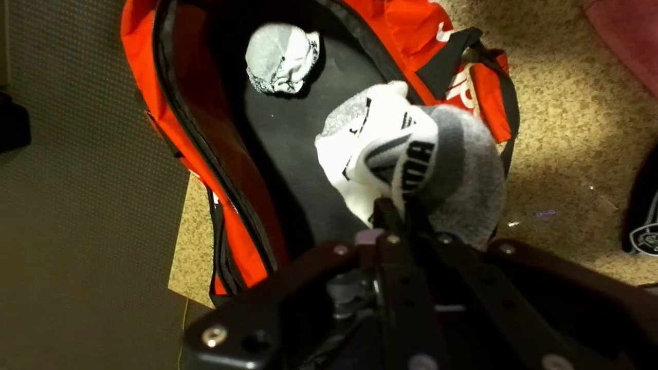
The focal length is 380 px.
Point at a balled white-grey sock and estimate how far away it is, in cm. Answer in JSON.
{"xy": [282, 58], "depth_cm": 44.4}
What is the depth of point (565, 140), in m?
0.466
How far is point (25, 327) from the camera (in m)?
2.337
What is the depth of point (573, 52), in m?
0.431
